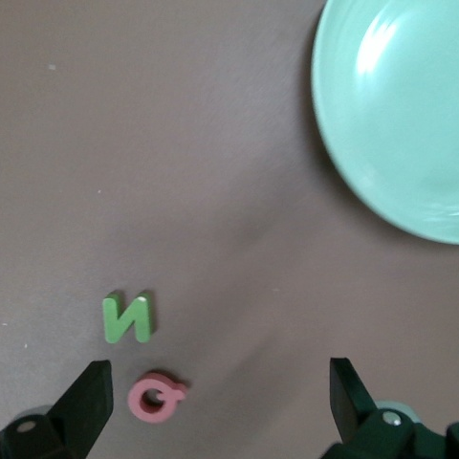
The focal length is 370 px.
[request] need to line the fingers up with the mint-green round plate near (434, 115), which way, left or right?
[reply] Pretty sure it's right.
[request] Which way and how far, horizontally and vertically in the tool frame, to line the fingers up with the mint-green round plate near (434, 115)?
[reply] It's 13.2 centimetres right and 12.4 centimetres up.
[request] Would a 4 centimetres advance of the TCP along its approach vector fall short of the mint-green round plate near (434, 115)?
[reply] Yep.
